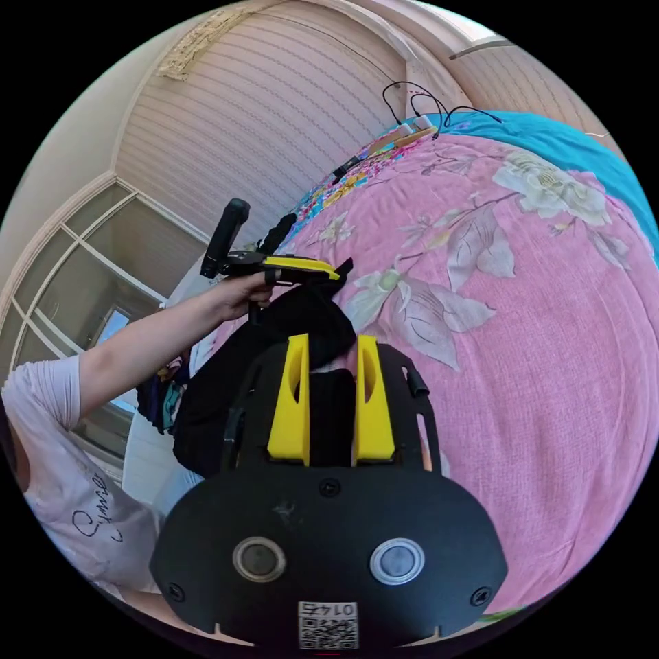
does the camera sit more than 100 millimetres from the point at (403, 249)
yes

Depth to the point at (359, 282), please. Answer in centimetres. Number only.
19.3

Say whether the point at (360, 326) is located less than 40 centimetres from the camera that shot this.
yes

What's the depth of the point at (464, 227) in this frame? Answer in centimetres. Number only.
11.9

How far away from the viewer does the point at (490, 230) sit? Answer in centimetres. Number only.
9.9

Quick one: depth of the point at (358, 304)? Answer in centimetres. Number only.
17.4

